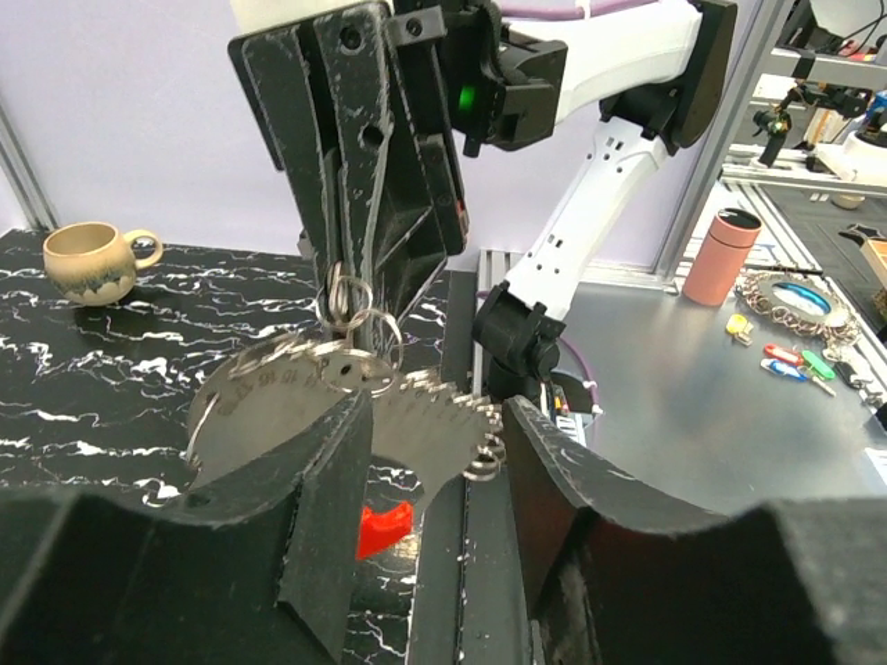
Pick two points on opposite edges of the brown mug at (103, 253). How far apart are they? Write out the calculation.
Real span ~ 11.0 cm
Opposite edges: (103, 223), (103, 305)
Span in pixels = 305 - 223 = 82 px
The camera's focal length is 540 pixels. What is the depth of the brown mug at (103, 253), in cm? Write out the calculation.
Depth = focal length * real span / span in pixels = 540 * 11.0 / 82 = 72.4 cm
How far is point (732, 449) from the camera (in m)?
0.615
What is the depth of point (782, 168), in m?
1.211
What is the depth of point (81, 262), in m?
0.658
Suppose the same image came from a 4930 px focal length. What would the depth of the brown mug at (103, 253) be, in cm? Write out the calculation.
Depth = focal length * real span / span in pixels = 4930 * 11.0 / 82 = 661.3 cm
